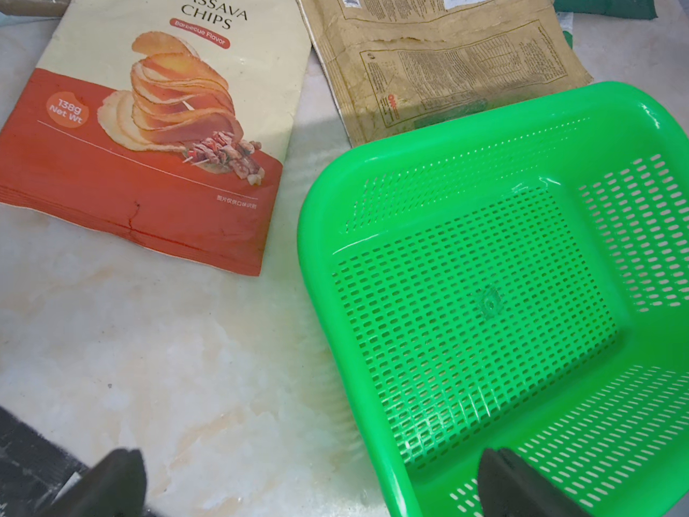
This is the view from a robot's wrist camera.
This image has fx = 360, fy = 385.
How far should the end effector advance along its axis to be level with the green basket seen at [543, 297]? Answer in cm.
Around 22.8 centimetres to go.

For the next grasp on the green basket, shift left or shift right?
The green basket? right.

